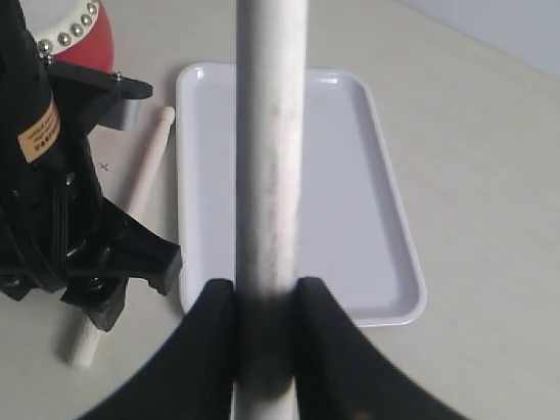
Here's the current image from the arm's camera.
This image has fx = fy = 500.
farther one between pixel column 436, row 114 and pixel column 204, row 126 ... Pixel column 436, row 114
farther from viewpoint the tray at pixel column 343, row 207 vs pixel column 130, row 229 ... The tray at pixel column 343, row 207
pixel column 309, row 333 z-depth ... 93 mm
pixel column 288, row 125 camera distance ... 94 mm
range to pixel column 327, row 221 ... 432 mm
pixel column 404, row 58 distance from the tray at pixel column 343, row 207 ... 213 mm
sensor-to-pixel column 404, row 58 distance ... 552 mm
